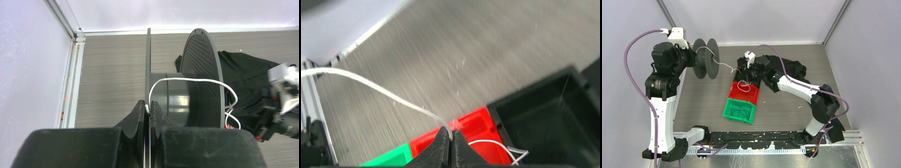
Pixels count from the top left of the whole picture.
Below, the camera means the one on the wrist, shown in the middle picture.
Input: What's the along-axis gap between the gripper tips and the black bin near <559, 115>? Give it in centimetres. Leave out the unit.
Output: 10.6
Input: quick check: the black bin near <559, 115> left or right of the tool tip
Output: right
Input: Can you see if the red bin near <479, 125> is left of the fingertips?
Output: no
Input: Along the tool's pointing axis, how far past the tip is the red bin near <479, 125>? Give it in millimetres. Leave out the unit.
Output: 87
